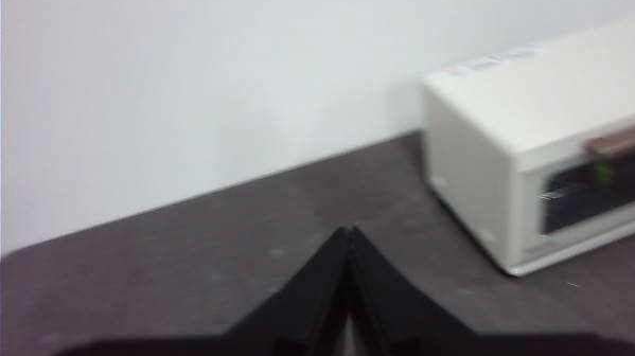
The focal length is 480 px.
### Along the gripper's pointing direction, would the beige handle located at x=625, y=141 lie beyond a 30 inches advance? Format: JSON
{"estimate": false}

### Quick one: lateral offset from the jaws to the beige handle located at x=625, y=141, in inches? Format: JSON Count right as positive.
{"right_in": 10.8}

